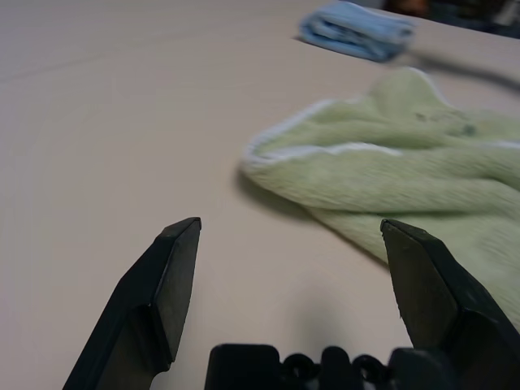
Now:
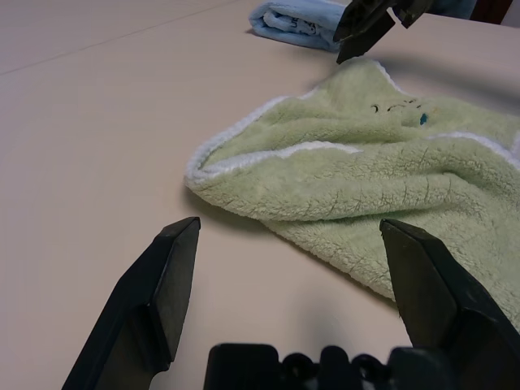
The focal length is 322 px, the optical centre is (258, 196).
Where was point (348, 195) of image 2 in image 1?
[395, 191]
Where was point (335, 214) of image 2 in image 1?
[383, 207]
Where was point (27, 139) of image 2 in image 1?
[96, 119]
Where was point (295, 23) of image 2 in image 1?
[343, 33]
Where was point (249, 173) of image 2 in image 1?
[303, 163]
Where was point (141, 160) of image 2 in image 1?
[198, 146]
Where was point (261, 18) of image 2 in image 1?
[309, 25]
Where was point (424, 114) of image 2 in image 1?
[470, 126]
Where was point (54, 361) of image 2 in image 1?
hidden
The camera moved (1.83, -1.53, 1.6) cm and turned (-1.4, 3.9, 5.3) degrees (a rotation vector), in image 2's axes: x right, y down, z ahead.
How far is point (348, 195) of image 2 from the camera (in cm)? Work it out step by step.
In image 1: (395, 191)
Lens distortion: small
Corrected for the turn = (395, 191) rotated by (1.4, -3.9, -5.3) degrees = (369, 172)
Shift in y = 172 − 195 = -23 px
Pixels from centre = 172 − 196 = -24 px
Depth = (focal length × move down − pixels from centre × move ahead) / shift = (322 × (-1.53) − (-24) × 1.6) / (-23) = (-492.66 − (-38.4)) / (-23) = -454.26 / (-23) = 19.8 cm
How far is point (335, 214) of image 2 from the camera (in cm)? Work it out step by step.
In image 1: (383, 207)
Lens distortion: small
Corrected for the turn = (383, 207) rotated by (1.4, -3.9, -5.3) degrees = (359, 189)
Shift in y = 189 − 214 = -25 px
Pixels from centre = 189 − 196 = -7 px
Depth = (focal length × move down − pixels from centre × move ahead) / shift = (322 × (-1.53) − (-7) × 1.6) / (-25) = (-492.66 − (-11.2)) / (-25) = -481.46 / (-25) = 19.3 cm
